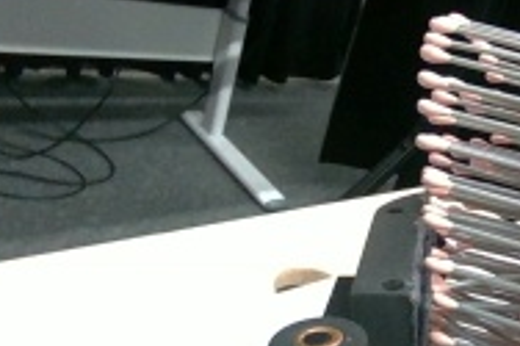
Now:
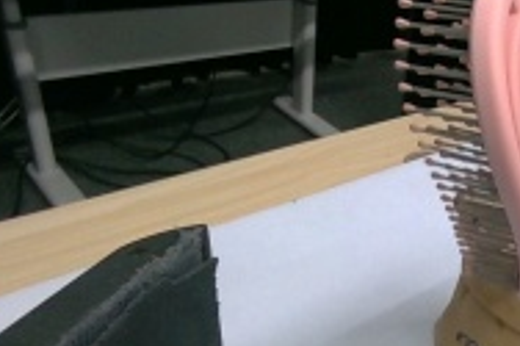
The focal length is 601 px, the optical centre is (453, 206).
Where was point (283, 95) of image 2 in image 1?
[194, 110]
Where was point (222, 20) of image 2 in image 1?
[135, 20]
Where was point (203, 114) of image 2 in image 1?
[95, 116]
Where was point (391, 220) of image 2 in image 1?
out of view
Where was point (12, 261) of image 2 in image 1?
out of view
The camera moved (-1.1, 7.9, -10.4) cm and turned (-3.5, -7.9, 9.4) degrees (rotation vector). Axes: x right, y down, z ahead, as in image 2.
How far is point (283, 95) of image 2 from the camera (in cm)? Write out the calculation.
Same point in image 1: (194, 110)
Lens distortion: small
With the camera's turn undone = (194, 110) rotated by (3.5, 7.9, -9.4) degrees = (271, 113)
Shift in y = 113 - 95 = 18 px
Pixels from centre = 113 - 206 = -93 px
Depth = (focal length × move down - pixels from centre × move ahead) / shift = (601 × 7.9 - (-93) × (-10.4)) / 18 = (4747.9 - 967.2) / 18 = 3780.7 / 18 = 210.0 cm
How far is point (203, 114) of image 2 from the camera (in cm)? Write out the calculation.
Same point in image 1: (95, 116)
Lens distortion: small
With the camera's turn undone = (95, 116) rotated by (3.5, 7.9, -9.4) degrees = (185, 136)
Shift in y = 136 - 114 = 22 px
Pixels from centre = 136 - 206 = -70 px
Depth = (focal length × move down - pixels from centre × move ahead) / shift = (601 × 7.9 - (-70) × (-10.4)) / 22 = (4747.9 - 728) / 22 = 4019.9 / 22 = 182.7 cm
